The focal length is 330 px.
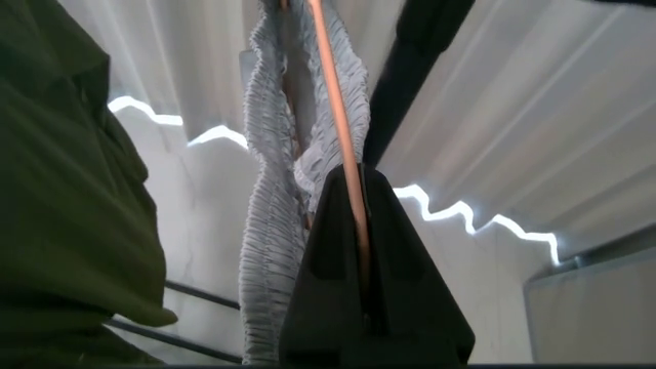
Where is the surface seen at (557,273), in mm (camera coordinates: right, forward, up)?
(888, 1260, -347)

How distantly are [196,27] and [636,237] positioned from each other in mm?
1515

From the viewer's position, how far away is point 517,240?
1390 millimetres

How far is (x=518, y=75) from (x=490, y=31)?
0.146 m

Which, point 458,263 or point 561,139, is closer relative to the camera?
point 561,139

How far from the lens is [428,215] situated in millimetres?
1360

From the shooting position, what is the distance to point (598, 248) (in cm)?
117.1

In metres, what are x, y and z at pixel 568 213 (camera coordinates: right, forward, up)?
(0.913, 1.236, -0.115)

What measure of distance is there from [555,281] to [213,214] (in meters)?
1.282

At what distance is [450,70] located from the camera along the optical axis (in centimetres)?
85.4

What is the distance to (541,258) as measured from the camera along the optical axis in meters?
1.364

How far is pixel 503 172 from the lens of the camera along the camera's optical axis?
3.679ft

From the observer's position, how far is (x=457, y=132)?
102.6 centimetres

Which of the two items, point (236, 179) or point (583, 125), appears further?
point (236, 179)

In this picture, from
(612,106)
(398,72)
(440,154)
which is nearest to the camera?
(398,72)

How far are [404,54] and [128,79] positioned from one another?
136.8 cm

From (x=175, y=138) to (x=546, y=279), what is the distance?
1542mm

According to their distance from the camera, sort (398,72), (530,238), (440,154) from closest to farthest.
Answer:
(398,72), (440,154), (530,238)

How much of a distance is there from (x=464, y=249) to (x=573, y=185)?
0.440 meters

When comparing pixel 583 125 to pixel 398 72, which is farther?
pixel 583 125

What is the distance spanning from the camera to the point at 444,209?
1359 mm

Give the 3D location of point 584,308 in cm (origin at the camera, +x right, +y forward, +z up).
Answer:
(83.7, 105.7, -40.5)

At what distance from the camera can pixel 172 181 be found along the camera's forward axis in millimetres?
1225
